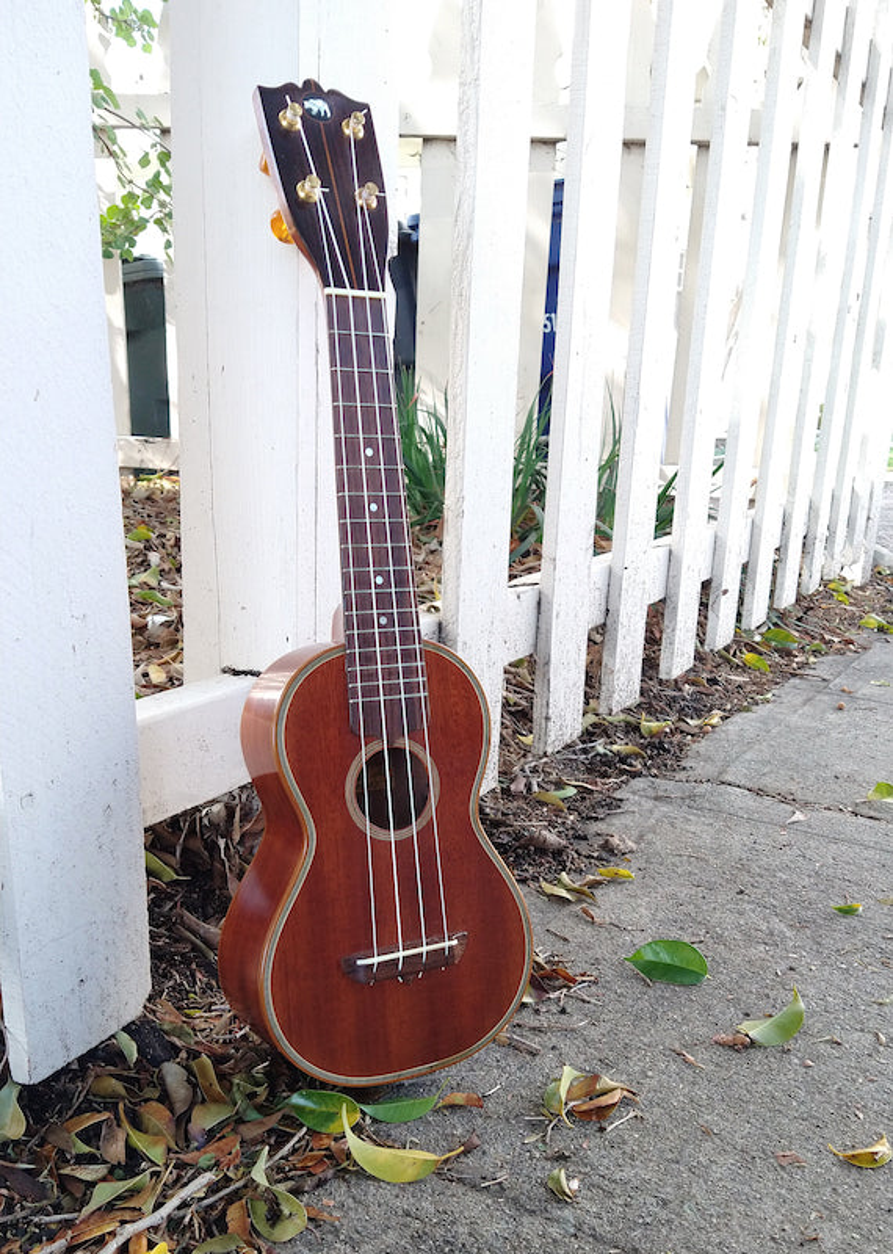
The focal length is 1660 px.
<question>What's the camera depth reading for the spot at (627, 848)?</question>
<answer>Looking through the camera, the spot at (627, 848) is about 1291 millimetres away.</answer>
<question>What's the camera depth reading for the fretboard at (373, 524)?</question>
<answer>Looking through the camera, the fretboard at (373, 524) is about 1008 millimetres away.</answer>
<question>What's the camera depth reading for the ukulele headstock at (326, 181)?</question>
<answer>Looking through the camera, the ukulele headstock at (326, 181) is about 1026 millimetres away.</answer>
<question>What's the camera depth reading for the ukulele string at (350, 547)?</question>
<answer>Looking through the camera, the ukulele string at (350, 547) is about 995 millimetres away.</answer>
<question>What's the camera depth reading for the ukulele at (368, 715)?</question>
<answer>Looking through the camera, the ukulele at (368, 715) is about 959 millimetres away.</answer>
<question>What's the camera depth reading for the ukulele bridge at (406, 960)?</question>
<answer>Looking through the camera, the ukulele bridge at (406, 960) is about 960 millimetres away.</answer>
